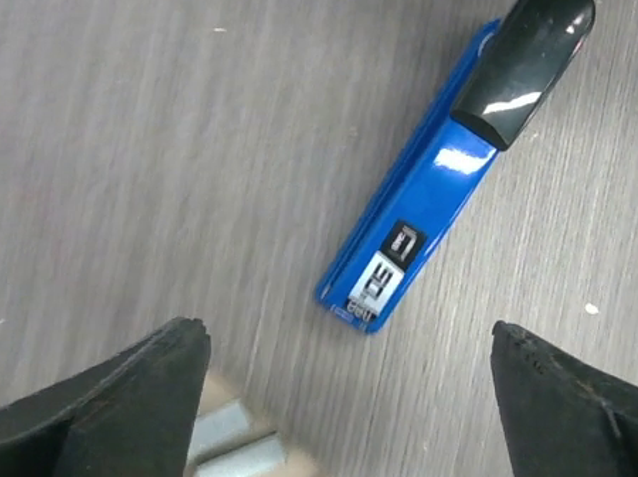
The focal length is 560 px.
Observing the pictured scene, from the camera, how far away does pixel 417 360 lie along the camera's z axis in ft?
0.78

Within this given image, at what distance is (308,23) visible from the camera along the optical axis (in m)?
0.24

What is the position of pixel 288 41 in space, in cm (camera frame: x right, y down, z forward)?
(-1.3, -8.5, 24.5)

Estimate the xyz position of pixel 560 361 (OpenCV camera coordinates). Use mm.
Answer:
(48, 24, 106)

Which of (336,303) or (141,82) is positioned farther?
(141,82)

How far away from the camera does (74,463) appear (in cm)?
8.1

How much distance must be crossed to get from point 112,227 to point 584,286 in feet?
0.68

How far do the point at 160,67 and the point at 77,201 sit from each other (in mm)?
66

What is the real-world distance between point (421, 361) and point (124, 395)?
0.527 feet

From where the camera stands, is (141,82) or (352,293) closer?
(352,293)

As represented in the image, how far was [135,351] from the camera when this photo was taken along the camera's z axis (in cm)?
11.7

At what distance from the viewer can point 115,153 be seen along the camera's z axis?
0.24 metres

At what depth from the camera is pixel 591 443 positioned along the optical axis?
84 millimetres

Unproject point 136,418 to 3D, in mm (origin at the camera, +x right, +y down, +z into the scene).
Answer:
(-34, 33, 104)

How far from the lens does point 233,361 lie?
235 mm

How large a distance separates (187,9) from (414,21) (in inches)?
3.85

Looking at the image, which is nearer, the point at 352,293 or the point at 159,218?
the point at 352,293

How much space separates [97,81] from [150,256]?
77mm

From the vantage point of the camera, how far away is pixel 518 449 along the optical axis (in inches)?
4.81

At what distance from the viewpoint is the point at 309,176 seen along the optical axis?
24.1 centimetres

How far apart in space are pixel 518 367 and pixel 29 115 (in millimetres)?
217
